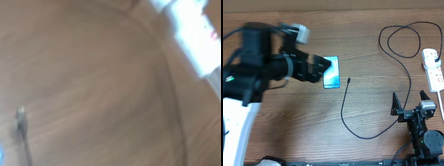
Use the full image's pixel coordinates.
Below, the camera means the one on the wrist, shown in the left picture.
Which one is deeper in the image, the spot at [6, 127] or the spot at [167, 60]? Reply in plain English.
the spot at [167, 60]
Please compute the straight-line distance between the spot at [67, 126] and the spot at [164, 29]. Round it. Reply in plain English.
Approximately 11 inches.
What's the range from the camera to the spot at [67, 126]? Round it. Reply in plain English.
19 inches.
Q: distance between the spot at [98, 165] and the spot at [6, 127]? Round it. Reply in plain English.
That's roughly 5 inches.
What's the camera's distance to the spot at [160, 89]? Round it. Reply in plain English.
I'd estimate 23 inches.
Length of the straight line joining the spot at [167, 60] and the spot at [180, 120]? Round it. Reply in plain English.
Best guess: 4 inches.
